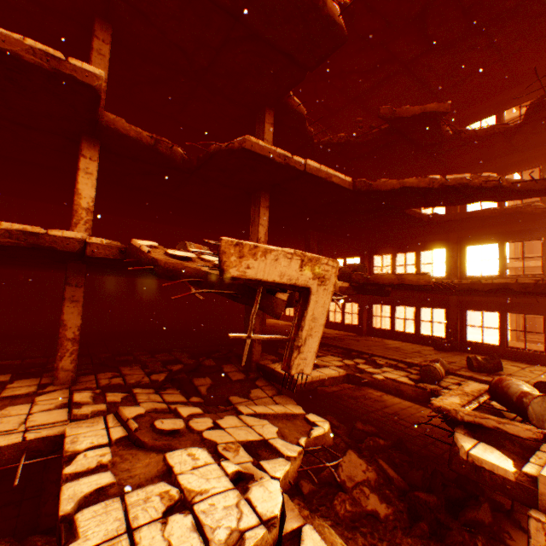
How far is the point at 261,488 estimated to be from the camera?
125 inches

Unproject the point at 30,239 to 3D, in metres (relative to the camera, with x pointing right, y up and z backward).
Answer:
(-3.86, 0.54, -4.34)

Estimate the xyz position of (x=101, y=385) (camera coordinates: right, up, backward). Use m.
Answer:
(-3.93, -2.56, -6.23)

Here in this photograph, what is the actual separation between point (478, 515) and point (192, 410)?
6471 millimetres

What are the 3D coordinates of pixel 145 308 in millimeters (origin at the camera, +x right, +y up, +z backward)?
(-6625, -1839, -14180)

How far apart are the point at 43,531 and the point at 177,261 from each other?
6632 millimetres

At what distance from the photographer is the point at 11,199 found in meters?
11.4

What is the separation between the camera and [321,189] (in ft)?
29.4

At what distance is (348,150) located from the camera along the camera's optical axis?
1200 centimetres

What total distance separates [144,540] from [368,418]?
11.6 metres

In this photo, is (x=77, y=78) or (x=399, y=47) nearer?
(x=77, y=78)

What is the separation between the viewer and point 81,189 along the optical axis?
635cm

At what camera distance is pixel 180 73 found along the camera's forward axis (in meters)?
8.32

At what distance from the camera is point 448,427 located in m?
11.5

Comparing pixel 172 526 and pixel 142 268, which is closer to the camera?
pixel 172 526

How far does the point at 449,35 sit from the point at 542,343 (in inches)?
870

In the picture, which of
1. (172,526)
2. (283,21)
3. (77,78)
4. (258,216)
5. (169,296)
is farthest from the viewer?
(169,296)

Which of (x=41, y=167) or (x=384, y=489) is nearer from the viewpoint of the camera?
(x=384, y=489)

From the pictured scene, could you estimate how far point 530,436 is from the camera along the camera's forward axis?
4004 mm

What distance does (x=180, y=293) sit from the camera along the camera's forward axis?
15.2 metres

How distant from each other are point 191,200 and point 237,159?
4.07 metres

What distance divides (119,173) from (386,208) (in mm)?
9344

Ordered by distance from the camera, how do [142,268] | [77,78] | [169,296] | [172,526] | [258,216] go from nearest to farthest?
[172,526] < [142,268] < [77,78] < [258,216] < [169,296]
